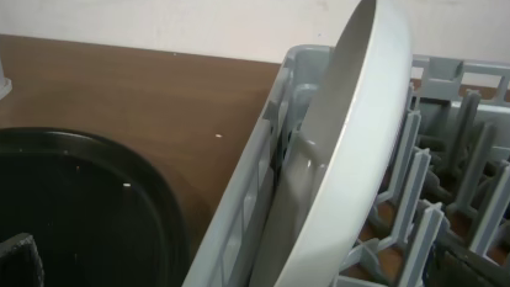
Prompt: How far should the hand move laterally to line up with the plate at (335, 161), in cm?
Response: It comes to 3.9 centimeters to the right.

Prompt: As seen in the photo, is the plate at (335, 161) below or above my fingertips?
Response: The plate at (335, 161) appears above the fingertips in the photo.

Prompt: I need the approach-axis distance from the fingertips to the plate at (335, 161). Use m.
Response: Roughly 0.052 meters ahead of the tips.

